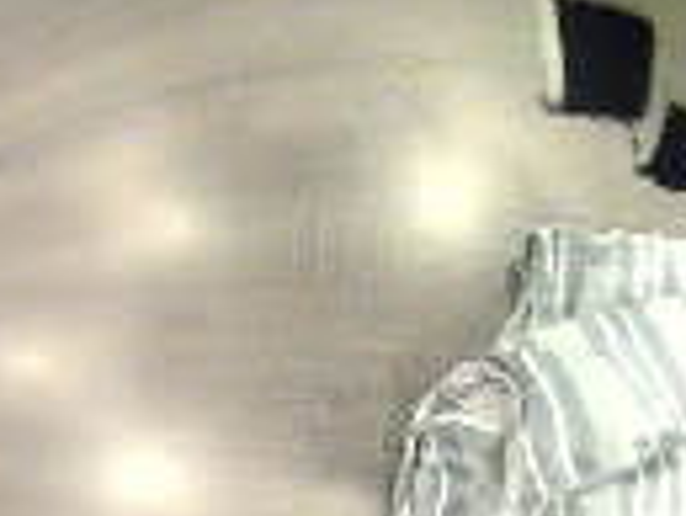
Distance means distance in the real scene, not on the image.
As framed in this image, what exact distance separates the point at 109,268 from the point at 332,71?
17.9 cm

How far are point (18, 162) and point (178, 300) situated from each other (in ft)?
0.705

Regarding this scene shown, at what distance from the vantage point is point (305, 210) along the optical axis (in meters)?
0.216

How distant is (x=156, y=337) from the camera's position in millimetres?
195

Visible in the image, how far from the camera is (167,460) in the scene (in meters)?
0.168

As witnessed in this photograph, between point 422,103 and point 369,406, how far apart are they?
16.8 centimetres

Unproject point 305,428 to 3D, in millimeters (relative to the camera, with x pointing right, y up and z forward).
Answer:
(-15, -76, 171)

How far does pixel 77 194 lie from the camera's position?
0.244 meters

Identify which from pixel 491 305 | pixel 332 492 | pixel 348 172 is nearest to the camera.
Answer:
pixel 332 492

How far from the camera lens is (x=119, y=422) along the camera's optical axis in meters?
0.178

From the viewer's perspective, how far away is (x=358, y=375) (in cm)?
18.0

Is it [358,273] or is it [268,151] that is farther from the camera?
[268,151]

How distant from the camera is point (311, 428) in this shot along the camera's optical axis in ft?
0.562

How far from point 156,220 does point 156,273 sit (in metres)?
0.034

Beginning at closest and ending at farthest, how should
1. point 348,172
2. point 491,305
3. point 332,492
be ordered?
point 332,492 < point 491,305 < point 348,172

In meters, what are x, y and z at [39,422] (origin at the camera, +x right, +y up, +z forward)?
(-0.184, -0.088, 0.181)

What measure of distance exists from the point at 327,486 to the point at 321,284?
9.6cm

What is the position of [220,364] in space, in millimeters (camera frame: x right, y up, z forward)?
(-59, -50, 187)

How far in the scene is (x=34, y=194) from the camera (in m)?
0.253

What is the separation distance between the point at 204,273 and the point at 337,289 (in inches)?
2.78

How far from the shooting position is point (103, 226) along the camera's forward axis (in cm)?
22.9

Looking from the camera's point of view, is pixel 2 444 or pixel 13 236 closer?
pixel 2 444

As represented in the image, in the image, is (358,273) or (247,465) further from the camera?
(358,273)
